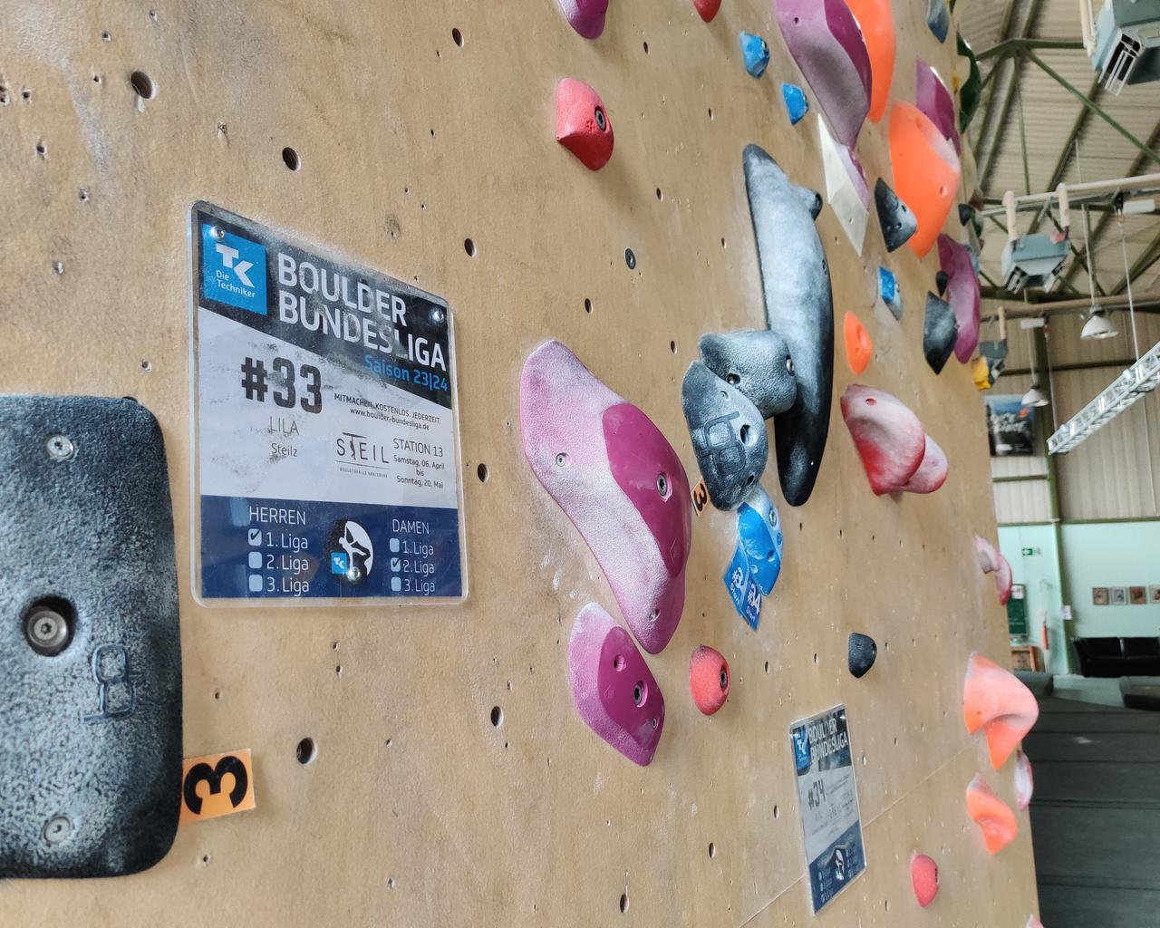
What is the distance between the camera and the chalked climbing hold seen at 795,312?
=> About 1.658 metres.
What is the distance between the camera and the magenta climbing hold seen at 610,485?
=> About 1.254 metres.
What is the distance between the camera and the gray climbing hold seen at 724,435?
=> About 1.468 metres.
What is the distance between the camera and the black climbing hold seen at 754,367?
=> About 1.509 metres.
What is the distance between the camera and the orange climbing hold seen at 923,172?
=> About 2.325 metres.
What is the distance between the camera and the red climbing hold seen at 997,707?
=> About 2.335 metres.
